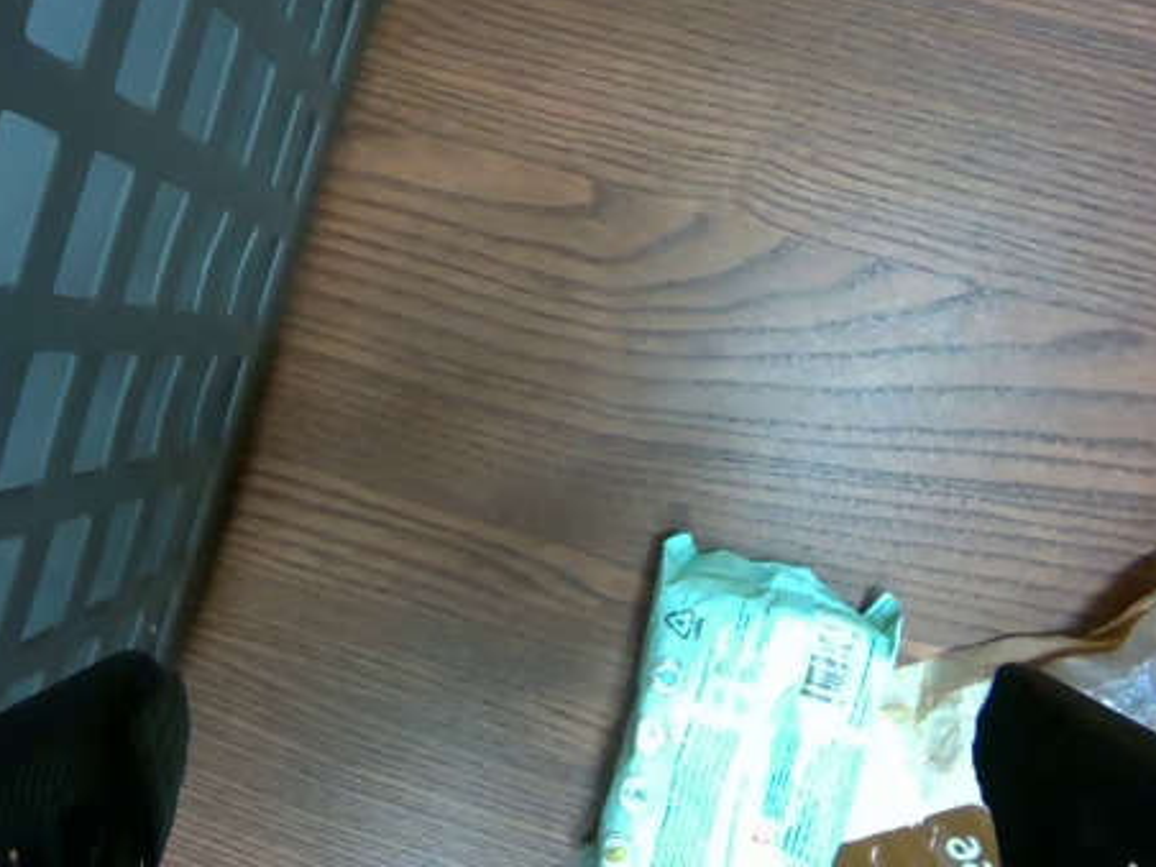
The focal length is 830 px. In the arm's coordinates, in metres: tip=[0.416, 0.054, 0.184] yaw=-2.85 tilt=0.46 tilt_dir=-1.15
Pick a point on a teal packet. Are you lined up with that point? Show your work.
Teal packet: at (765, 666)
Where the gripper would land: (600, 508)
Error right in the image ≈ 0.053 m
Error up in the image ≈ -0.045 m
Image right, in the arm's axes = (cos(yaw), sin(yaw)) = (cos(-2.85), sin(-2.85)) = (-0.958, -0.287)
Image up, in the arm's axes = (-sin(yaw), cos(yaw)) = (0.287, -0.958)
Move = error right × image right + error up × image up = 0.053 × (-0.958, -0.287) + (-0.045) × (0.287, -0.958) = (-0.064, 0.028) m
Target = tip + move = (0.416, 0.054) + (-0.064, 0.028) = (0.352, 0.082) m
Length of the move = √((-0.064)² + 0.028²) = 0.070 m
Lined up (within 0.02 m)? 0.070 ≥ 0.02, so no
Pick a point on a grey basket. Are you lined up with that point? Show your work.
Grey basket: at (44, 113)
Where the gripper would land: (600, 508)
Error right in the image ≈ -0.084 m
Error up in the image ≈ 0.079 m
Image right, in the arm's axes = (cos(yaw), sin(yaw)) = (cos(-2.85), sin(-2.85)) = (-0.958, -0.287)
Image up, in the arm's axes = (-sin(yaw), cos(yaw)) = (0.287, -0.958)
Move = error right × image right + error up × image up = -0.084 × (-0.958, -0.287) + 0.079 × (0.287, -0.958) = (0.103, -0.052) m
Target = tip + move = (0.416, 0.054) + (0.103, -0.052) = (0.519, 0.002) m
Length of the move = √(0.103² + (-0.052)²) = 0.115 m
Lined up (within 0.02 m)? 0.115 ≥ 0.02, so no
